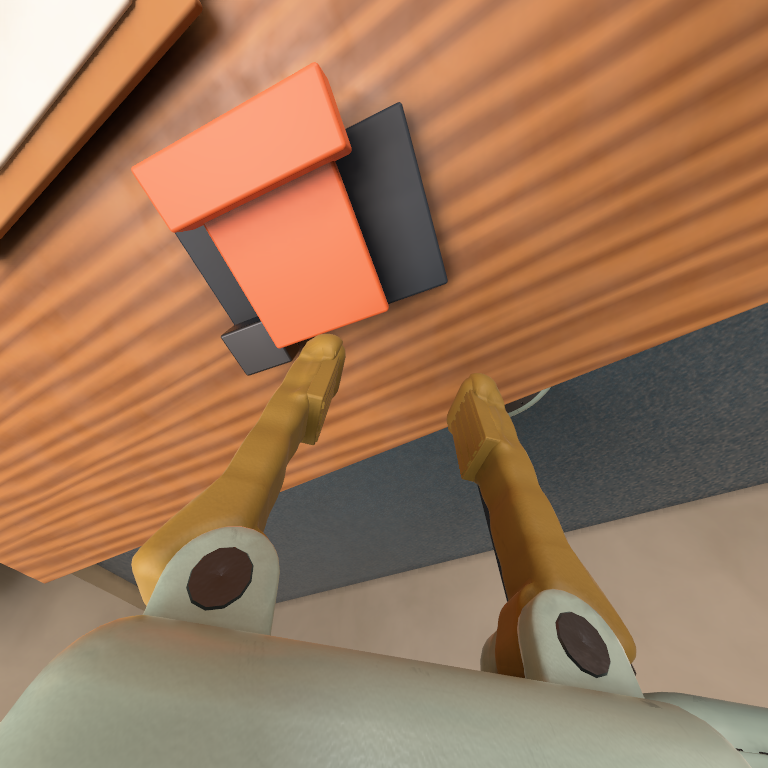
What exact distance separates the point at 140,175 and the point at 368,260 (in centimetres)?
11.4

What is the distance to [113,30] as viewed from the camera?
149 millimetres

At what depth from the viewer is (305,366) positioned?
11.0 cm

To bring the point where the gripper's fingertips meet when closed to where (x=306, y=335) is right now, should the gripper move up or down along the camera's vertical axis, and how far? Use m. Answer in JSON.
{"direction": "up", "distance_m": 0.032}

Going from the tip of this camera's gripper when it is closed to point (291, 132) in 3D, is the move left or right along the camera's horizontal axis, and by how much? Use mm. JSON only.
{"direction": "left", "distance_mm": 47}

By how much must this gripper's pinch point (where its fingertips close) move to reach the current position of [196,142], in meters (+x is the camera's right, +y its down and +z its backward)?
(-0.090, -0.108, -0.001)

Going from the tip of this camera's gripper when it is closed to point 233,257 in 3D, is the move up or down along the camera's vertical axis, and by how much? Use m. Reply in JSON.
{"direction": "up", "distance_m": 0.073}

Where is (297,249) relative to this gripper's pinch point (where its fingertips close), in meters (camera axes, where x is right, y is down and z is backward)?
(-0.055, -0.076, -0.036)

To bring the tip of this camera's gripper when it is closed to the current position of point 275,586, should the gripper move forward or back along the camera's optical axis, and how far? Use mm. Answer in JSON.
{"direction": "back", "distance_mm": 85}

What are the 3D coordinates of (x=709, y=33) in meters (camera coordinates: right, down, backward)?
(0.163, -0.175, -0.153)

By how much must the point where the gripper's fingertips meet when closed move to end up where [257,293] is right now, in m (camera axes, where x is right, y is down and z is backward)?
(-0.083, -0.055, -0.050)

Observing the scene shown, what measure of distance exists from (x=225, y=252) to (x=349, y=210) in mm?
75

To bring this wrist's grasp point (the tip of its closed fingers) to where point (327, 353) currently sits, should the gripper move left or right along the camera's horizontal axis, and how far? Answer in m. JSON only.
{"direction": "left", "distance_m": 0.028}

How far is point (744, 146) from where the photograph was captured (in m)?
0.175

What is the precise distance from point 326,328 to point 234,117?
10.5 centimetres

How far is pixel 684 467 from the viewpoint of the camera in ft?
4.380

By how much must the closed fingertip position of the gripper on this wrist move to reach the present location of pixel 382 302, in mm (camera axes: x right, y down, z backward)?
(-8, -49, -49)

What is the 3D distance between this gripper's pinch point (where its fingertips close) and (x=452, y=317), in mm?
122

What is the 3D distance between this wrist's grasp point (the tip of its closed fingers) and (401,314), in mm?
116

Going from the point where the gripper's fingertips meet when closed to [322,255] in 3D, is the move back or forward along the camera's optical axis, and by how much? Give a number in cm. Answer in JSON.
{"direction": "forward", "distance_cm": 3.7}
